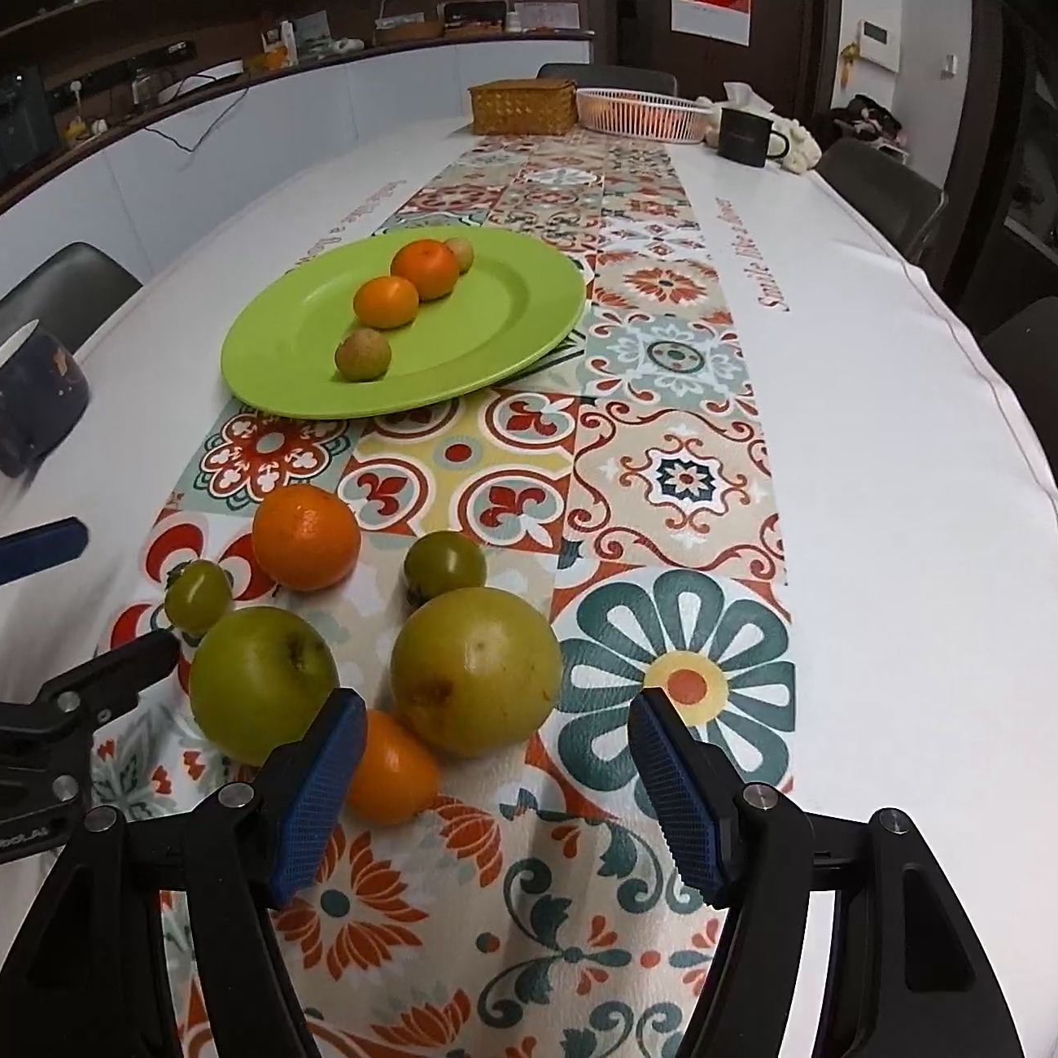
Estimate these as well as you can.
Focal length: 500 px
Scanning the picture left to right like English text, which would you reach first, the yellow-green pear-like fruit at [476, 671] or the green apple? -> The green apple.
Name the side of the yellow-green pear-like fruit at [476, 671] where the green apple isn't, left or right. -> Right.
